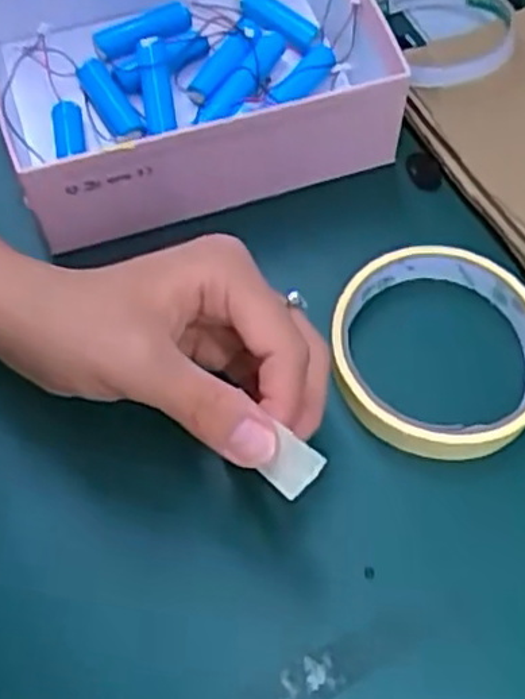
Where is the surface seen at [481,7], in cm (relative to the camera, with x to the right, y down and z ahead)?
(11.4, -17.9, 44.2)

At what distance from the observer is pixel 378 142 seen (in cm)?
38.5

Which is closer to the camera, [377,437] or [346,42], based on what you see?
[377,437]

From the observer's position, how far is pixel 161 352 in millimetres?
273

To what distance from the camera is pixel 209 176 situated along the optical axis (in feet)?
1.20

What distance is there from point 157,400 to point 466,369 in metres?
0.17

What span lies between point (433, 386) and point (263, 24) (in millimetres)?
200

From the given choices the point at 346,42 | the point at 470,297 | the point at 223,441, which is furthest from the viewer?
the point at 346,42

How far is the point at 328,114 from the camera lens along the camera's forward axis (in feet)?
1.16

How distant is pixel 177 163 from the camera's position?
0.35 meters

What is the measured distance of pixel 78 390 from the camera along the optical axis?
11.29 inches

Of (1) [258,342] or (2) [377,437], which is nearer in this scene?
(1) [258,342]

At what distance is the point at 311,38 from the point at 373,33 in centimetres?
3.7

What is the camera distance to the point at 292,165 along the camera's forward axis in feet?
1.24

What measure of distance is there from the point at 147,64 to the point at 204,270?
16.3cm

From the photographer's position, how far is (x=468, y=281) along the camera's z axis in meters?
0.37

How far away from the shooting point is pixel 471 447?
1.075 feet

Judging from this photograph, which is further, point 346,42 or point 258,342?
point 346,42

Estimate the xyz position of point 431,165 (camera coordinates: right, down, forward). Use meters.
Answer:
(0.080, -0.087, 0.403)

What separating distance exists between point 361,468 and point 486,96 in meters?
0.20

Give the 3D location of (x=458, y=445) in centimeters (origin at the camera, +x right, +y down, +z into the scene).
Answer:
(7.4, 3.7, 32.7)

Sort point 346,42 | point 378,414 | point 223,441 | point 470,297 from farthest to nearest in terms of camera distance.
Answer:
point 346,42
point 470,297
point 378,414
point 223,441

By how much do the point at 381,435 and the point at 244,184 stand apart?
126mm
